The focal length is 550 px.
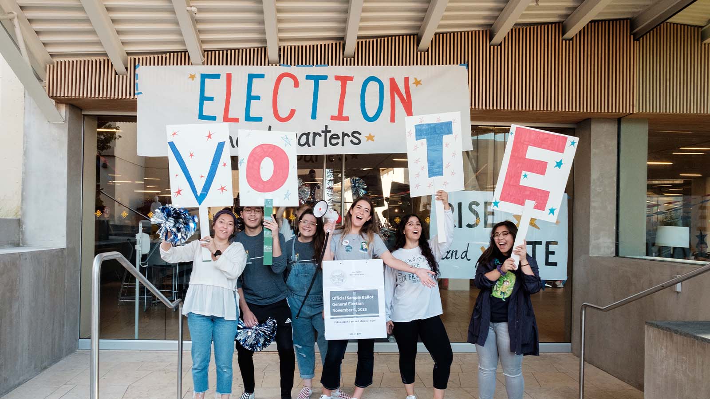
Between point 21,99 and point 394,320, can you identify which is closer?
point 394,320

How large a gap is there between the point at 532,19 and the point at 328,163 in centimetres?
257

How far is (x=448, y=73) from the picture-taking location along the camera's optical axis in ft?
17.6

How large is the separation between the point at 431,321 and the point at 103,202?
4.02 metres

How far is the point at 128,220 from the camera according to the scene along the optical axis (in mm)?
6070

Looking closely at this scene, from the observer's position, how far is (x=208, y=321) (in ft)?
12.5

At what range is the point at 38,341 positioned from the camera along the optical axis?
509 centimetres

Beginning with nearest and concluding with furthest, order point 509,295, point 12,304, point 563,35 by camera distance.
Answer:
point 509,295 < point 12,304 < point 563,35

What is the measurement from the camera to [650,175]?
5852 millimetres

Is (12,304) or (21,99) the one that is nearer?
(12,304)

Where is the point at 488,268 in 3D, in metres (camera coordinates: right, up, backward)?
(0.95, -0.49, -3.91)

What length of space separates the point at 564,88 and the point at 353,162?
2.33m

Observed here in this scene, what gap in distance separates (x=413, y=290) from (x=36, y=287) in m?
3.52

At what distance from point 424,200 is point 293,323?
2.33 metres

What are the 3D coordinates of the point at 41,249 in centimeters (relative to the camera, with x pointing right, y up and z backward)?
(-303, -49, -530)

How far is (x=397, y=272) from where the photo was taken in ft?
14.0

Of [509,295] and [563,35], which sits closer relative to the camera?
[509,295]

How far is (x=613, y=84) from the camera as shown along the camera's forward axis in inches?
220

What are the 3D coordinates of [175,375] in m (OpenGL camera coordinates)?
(-1.68, -1.65, -5.13)

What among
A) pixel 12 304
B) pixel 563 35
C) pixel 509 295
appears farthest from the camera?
pixel 563 35

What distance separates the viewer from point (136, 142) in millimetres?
6176

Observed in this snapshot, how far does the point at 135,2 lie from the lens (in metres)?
4.68

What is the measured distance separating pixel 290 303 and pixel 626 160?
3.97 metres
